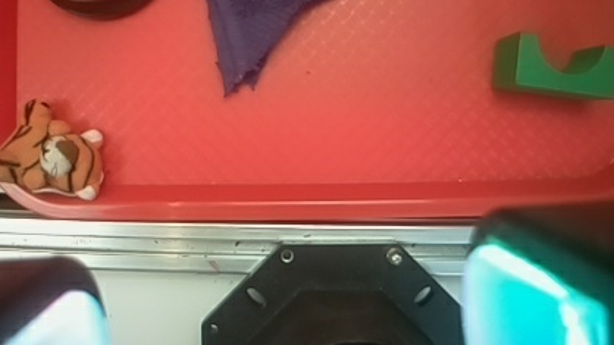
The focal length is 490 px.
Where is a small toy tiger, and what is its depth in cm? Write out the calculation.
Position in the image: (44, 157)
Opposite edges: (33, 192), (56, 120)
Size in the image = √((56 − 33)² + (192 − 120)²) = 76 px
Actual size ≈ 4.1 cm
Depth = focal length × actual size / size in the image = 490 × 4.1 / 76 = 26.4 cm
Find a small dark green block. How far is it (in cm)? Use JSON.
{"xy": [520, 68], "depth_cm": 26.0}
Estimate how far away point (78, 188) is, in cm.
26.8
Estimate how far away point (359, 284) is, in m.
0.264
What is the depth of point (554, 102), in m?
0.292
